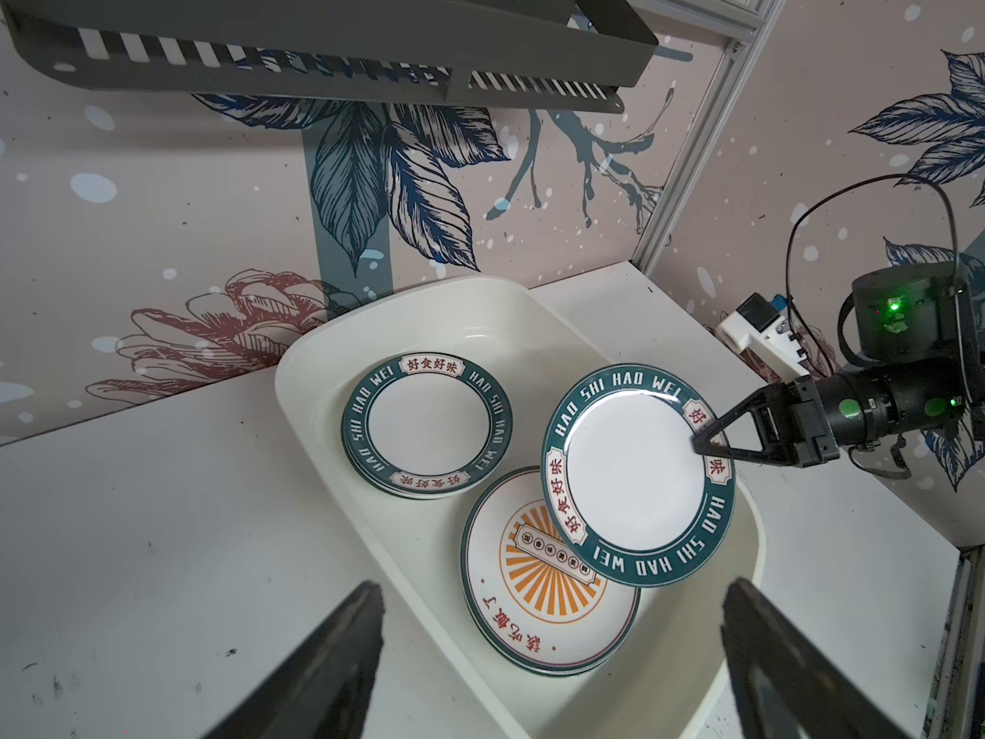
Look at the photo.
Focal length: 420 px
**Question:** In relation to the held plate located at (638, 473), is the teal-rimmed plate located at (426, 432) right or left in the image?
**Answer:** left

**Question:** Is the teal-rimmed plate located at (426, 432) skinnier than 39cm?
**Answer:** Yes.

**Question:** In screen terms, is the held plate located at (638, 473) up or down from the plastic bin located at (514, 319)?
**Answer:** down

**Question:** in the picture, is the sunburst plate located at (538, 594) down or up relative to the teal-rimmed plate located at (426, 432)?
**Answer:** down

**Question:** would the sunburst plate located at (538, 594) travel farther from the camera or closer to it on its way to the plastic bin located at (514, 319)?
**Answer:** farther

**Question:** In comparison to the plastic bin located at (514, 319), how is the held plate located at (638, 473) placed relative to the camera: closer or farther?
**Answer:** closer

